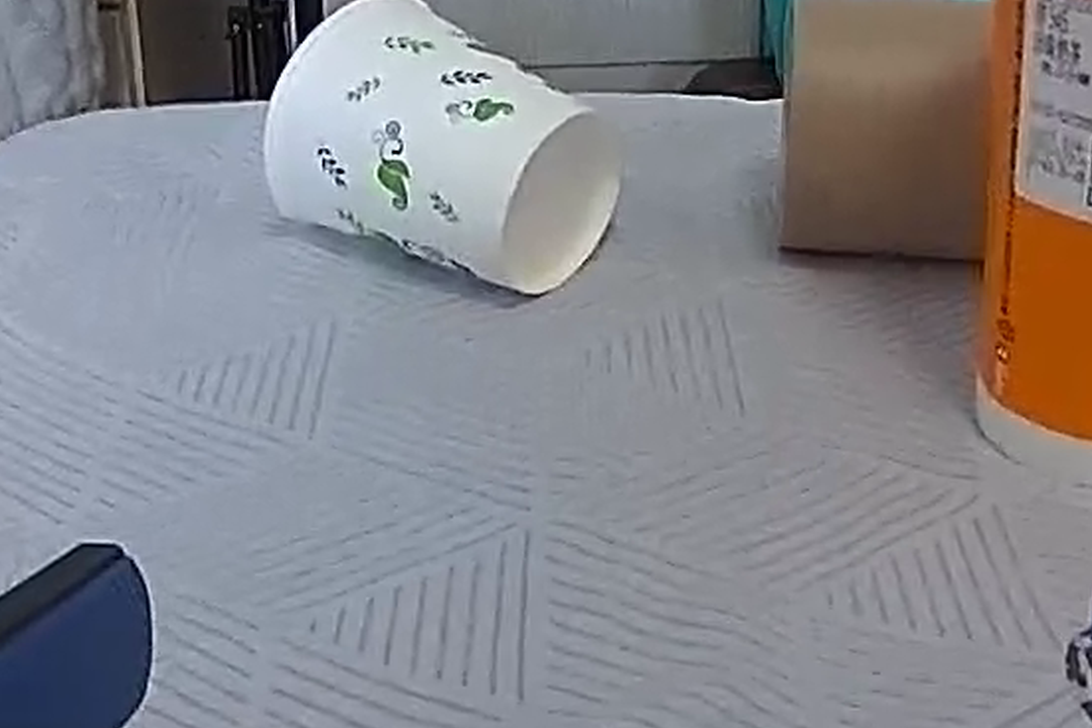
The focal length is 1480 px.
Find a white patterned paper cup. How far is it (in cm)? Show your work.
Location: (416, 141)
Edge pixels: (280, 83), (615, 192)
Size in pixels = √((615 − 280)² + (192 − 83)²) = 352 px
Actual size ≈ 9.9 cm
Distance = focal length × actual size ÷ size in pixels = 1480 × 9.9 ÷ 352 = 41.6 cm
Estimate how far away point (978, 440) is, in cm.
34.3
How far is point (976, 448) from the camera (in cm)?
33.8
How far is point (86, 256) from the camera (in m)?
0.418
